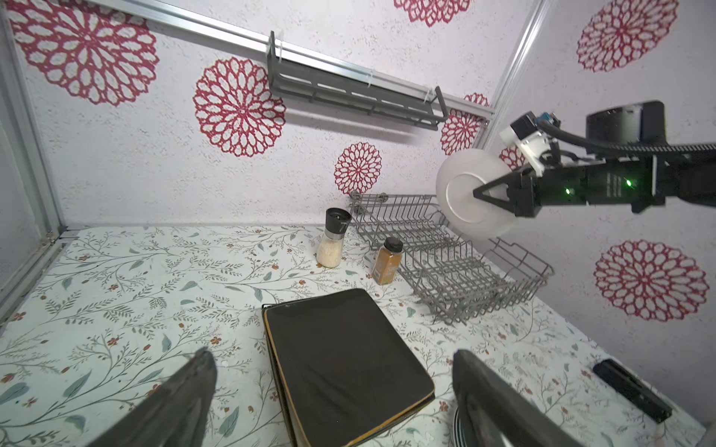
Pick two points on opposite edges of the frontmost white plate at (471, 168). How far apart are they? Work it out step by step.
True size ≈ 17.3 cm
Edges: (468, 149), (481, 239)
Size in the image = √((481 - 468)² + (239 - 149)²) = 91 px
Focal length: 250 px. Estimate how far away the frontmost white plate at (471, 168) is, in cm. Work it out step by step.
Depth = focal length · true size / size in the image = 250 · 17.3 / 91 = 47.5 cm
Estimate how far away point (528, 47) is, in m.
0.79
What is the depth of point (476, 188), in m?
0.48
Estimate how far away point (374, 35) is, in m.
0.63
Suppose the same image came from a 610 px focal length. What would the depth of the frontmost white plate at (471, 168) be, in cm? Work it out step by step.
Depth = focal length · true size / size in the image = 610 · 17.3 / 91 = 116.0 cm
